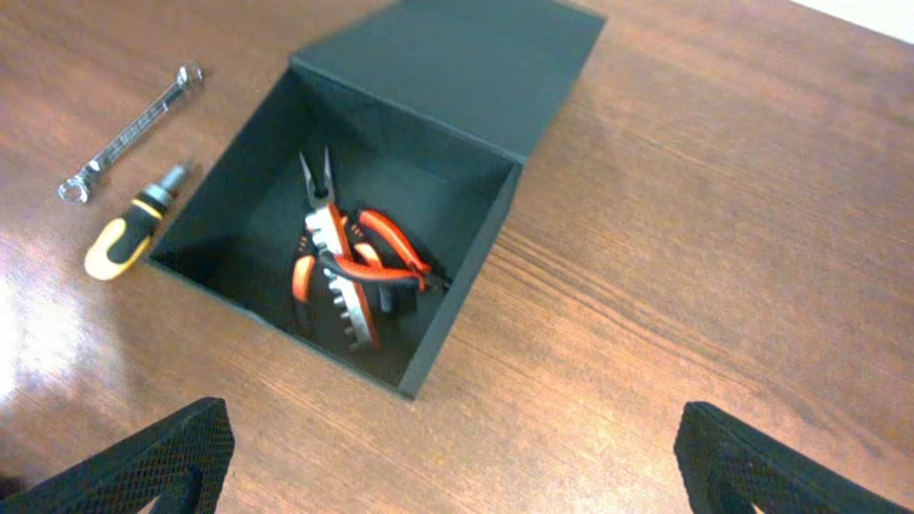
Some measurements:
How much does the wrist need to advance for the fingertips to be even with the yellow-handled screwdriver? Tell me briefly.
Around 26.6 cm to go.
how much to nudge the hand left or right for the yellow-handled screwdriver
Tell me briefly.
Roughly 26.4 cm to the left for the yellow-handled screwdriver.
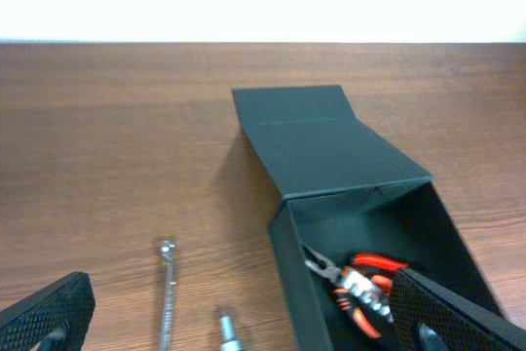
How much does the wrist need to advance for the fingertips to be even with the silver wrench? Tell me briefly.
Around 22.5 cm to go.
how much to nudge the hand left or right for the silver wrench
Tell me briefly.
Roughly 8.8 cm to the left for the silver wrench.
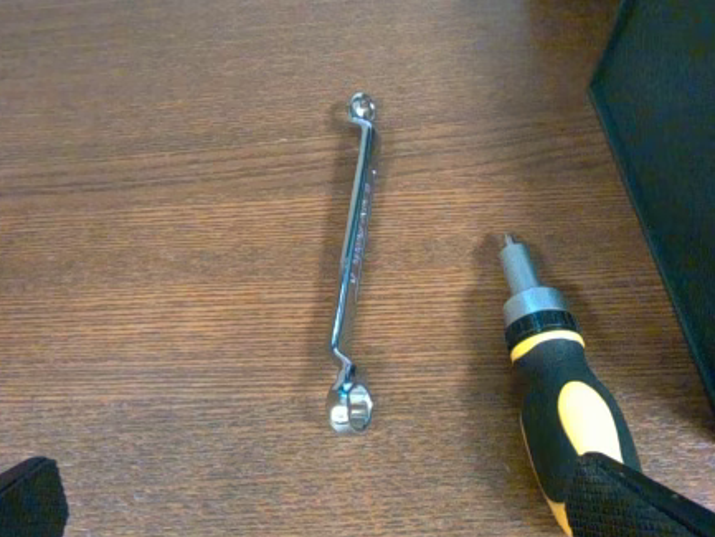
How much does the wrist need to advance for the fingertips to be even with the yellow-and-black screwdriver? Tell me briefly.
Around 5.5 cm to go.
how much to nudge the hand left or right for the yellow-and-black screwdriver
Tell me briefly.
Roughly 7.6 cm to the right for the yellow-and-black screwdriver.
